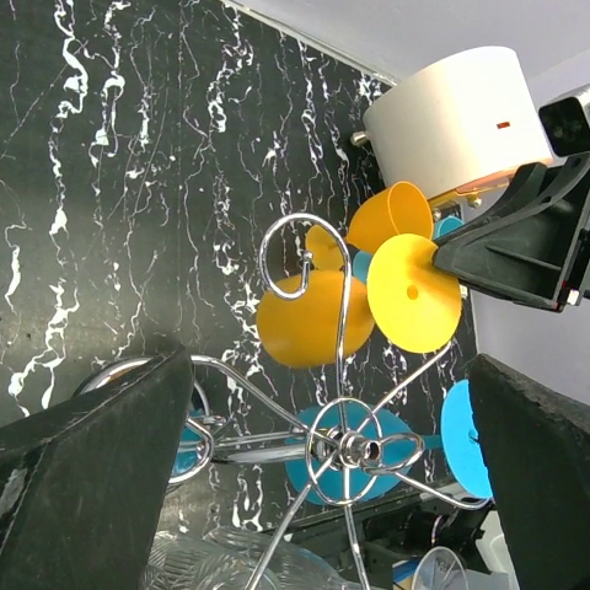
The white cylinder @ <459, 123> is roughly 22.8 cm across.
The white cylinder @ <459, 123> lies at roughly 62.3 cm from the camera.
